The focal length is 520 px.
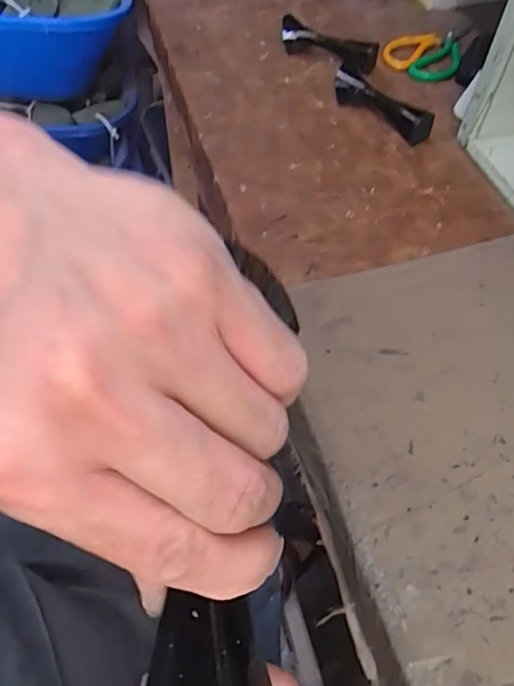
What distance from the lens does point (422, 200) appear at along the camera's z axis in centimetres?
56.2

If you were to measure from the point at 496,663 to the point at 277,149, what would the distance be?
1.720 feet

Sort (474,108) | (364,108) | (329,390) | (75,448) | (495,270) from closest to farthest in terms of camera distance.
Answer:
(75,448) < (329,390) < (495,270) < (474,108) < (364,108)

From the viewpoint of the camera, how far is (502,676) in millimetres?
322

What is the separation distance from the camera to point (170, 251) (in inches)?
4.68

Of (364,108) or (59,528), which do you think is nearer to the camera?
(59,528)

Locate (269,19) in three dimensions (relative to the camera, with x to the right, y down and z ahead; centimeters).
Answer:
(1.9, -47.6, 77.2)

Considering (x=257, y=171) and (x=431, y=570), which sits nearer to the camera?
(x=431, y=570)

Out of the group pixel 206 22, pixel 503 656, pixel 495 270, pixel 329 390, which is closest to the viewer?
pixel 503 656

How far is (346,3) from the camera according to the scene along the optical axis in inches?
32.50

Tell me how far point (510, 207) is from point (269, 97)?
0.326 metres

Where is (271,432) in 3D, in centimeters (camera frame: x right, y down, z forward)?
(0.3, 2.2, 12.9)

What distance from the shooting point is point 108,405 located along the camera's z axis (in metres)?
0.101

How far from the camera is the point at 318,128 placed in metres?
0.628

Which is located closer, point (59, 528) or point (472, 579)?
point (59, 528)

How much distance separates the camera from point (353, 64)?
680mm

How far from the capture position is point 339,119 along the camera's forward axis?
640mm

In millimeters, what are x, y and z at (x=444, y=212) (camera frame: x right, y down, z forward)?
(197, -137, 552)

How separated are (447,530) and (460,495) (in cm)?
2.9

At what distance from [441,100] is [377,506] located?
54.0 cm

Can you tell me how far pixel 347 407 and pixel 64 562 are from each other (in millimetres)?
261

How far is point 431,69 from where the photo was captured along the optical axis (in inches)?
27.74
